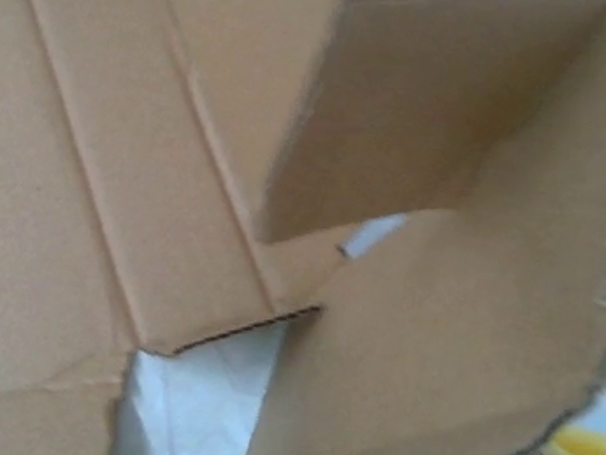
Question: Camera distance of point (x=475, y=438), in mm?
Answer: 90

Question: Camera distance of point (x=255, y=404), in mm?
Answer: 222

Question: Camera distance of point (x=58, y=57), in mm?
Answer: 248

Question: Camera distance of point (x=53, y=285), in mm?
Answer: 222

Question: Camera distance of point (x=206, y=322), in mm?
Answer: 227

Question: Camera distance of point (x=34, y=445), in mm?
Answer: 205

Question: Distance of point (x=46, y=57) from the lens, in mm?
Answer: 247

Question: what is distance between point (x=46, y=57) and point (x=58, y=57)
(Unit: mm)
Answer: 5

